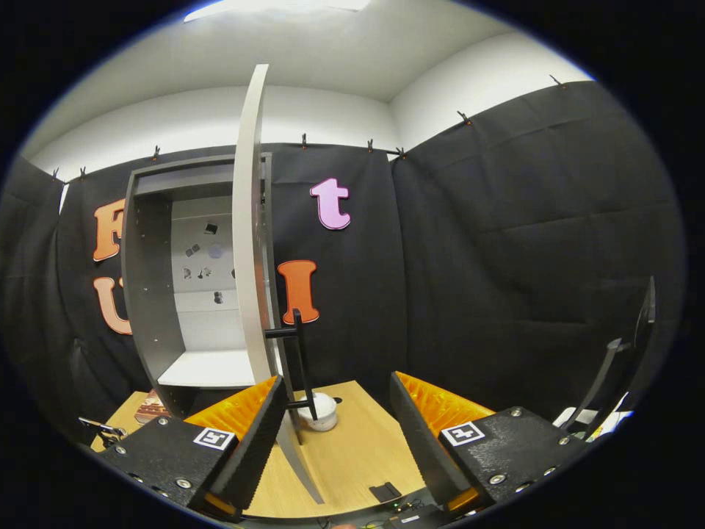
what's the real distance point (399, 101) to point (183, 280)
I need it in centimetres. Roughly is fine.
158 cm
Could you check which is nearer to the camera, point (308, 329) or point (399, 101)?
point (308, 329)
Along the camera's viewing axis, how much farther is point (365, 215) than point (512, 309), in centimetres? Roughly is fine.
29 cm
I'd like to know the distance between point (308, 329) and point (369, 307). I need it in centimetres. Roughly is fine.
26 cm
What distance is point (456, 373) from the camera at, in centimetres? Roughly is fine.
80 cm
